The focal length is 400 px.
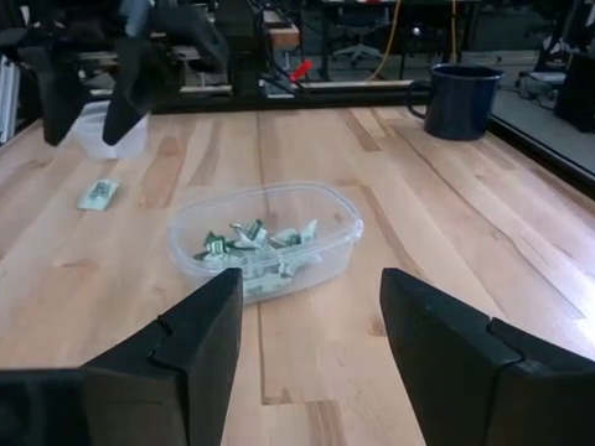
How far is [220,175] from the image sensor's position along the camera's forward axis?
1.585ft

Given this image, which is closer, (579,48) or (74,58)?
(74,58)

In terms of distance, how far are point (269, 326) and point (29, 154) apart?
0.457m

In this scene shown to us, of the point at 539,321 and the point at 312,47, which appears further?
the point at 312,47

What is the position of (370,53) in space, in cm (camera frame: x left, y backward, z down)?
(-63.8, -355.7, -149.5)

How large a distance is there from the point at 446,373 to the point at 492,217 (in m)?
0.371

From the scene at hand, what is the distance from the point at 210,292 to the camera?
8.6 centimetres

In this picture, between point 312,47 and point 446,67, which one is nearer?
point 446,67

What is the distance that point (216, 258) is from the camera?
0.302 m

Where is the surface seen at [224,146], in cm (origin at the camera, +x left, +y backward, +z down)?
(10.2, -55.9, -10.7)

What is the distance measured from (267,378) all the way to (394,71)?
12.038 feet

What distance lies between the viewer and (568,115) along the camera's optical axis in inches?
112.33

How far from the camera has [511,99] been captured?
10.960 feet

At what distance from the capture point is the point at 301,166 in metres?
0.505

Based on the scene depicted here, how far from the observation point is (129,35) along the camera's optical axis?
28.4cm

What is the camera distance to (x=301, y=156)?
531 millimetres

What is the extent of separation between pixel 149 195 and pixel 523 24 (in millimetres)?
4754
